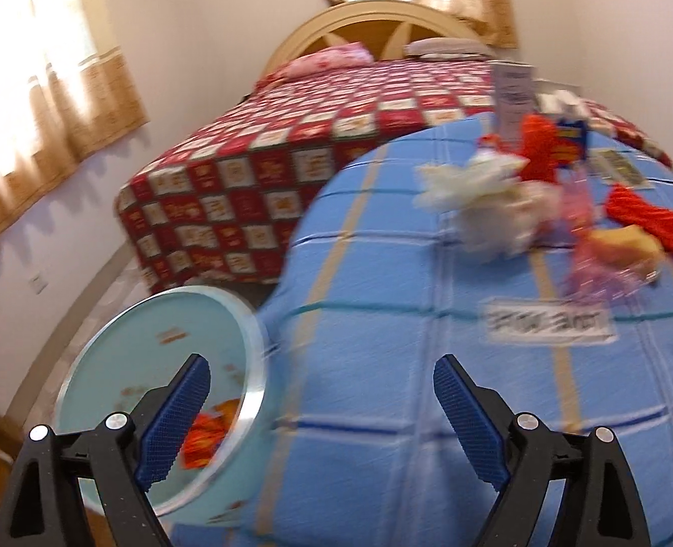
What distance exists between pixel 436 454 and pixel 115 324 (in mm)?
309

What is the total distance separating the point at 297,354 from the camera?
18.5 cm

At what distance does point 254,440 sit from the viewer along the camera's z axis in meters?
0.160

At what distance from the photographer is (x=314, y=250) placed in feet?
0.833

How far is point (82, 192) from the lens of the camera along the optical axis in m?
1.277

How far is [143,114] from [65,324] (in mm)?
1413

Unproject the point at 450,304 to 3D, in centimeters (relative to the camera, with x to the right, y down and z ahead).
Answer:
(7.2, 1.9, 18.6)

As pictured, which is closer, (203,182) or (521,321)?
(521,321)

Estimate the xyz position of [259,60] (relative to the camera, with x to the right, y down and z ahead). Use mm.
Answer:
(-637, -1840, 2160)

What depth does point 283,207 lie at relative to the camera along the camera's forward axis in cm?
75.2

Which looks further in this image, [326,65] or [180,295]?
[326,65]

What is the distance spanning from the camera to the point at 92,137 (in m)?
1.198

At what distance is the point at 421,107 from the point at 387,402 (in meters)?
0.651

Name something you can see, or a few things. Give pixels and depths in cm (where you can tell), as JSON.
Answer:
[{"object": "pale green bin", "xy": [160, 347], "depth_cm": 29.9}, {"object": "orange wrapper", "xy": [208, 430]}, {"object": "red checked quilt", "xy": [271, 161], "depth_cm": 66.8}, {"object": "blue checked bedspread", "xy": [371, 397], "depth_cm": 14.6}, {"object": "arched headboard", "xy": [371, 25], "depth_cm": 182.4}, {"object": "label card", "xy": [548, 327], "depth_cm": 15.9}]

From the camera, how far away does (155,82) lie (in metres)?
1.720

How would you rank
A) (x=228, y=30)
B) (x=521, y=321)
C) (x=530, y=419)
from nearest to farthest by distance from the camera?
(x=530, y=419), (x=521, y=321), (x=228, y=30)

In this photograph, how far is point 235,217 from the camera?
0.799 m

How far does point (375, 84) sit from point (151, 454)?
4.145 ft
